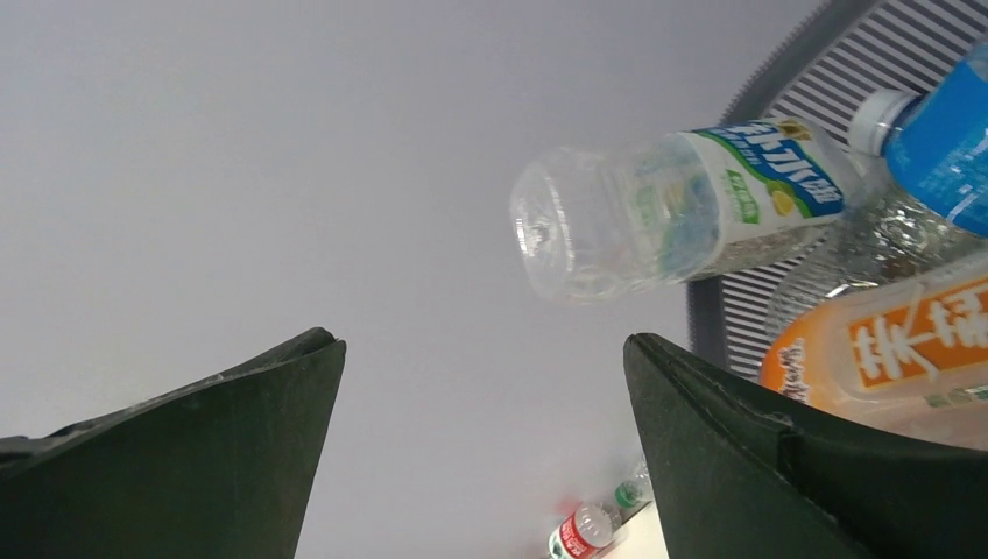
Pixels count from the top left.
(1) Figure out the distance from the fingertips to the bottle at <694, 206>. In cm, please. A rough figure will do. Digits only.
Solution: 11
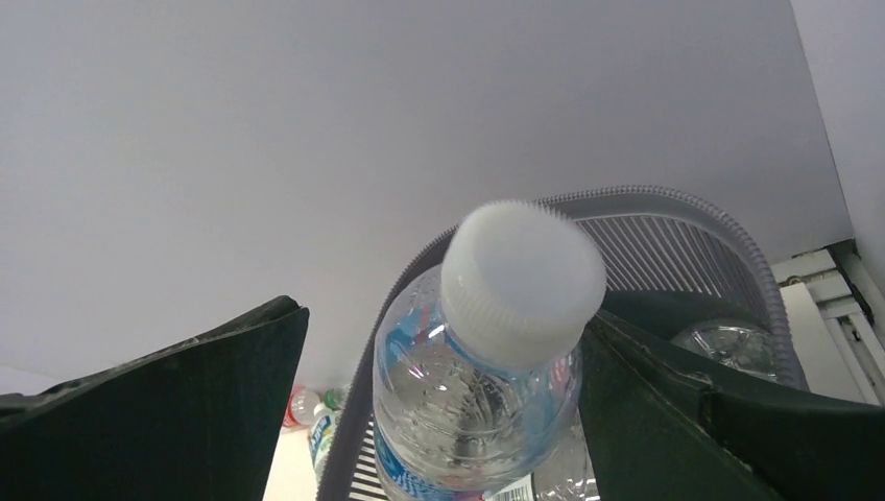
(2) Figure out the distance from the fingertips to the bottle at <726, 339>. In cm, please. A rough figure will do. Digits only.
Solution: 19
